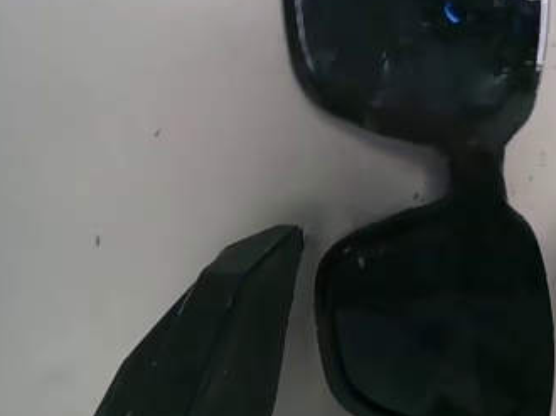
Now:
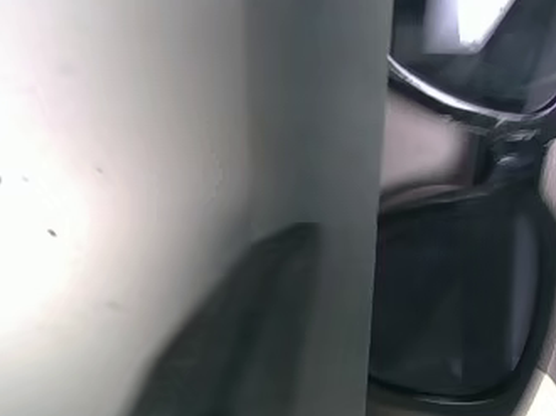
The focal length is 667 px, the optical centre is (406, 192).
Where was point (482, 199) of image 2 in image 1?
moved
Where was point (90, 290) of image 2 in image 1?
out of view
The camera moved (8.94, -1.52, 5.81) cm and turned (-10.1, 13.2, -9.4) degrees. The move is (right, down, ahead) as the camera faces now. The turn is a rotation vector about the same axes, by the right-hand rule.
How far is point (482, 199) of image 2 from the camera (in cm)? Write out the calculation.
Match in image 1: it moved, so can't triangulate
Depth ≈ 13.0 cm
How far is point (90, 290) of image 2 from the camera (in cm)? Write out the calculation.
Match in image 1: out of view, so can't triangulate
Depth ≈ 13.8 cm
